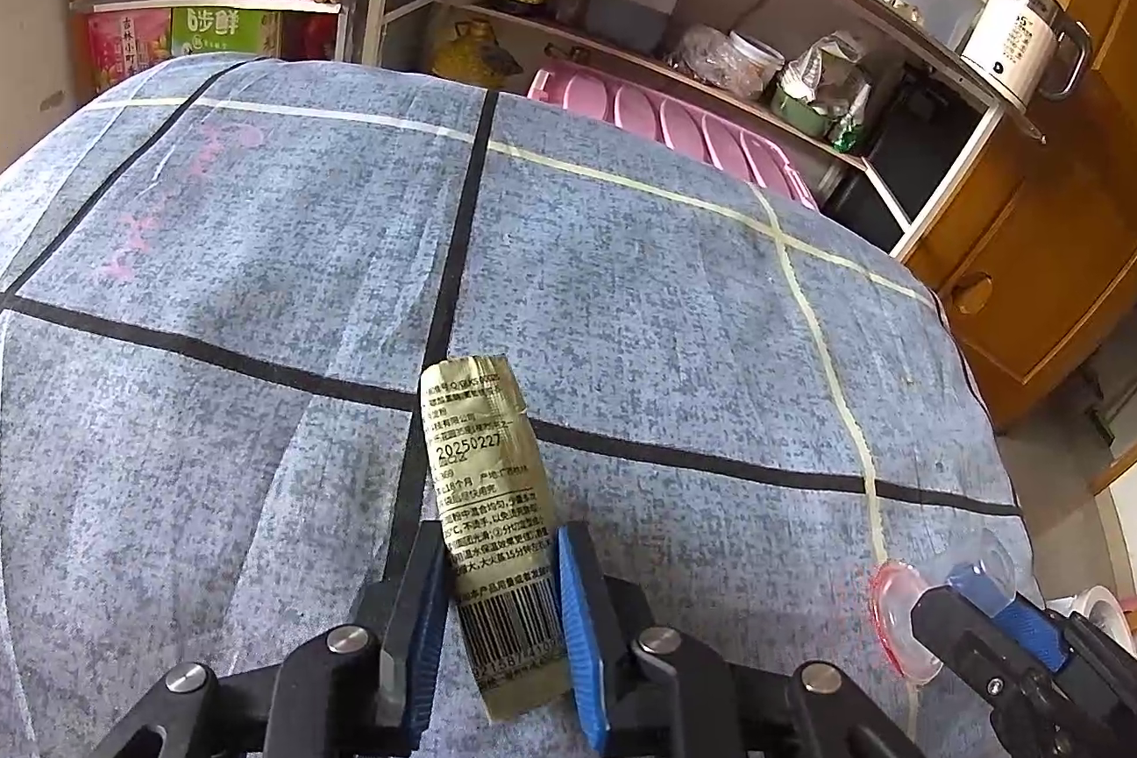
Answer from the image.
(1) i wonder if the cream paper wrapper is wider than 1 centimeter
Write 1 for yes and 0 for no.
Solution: 1
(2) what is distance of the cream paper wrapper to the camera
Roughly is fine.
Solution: 12 centimeters
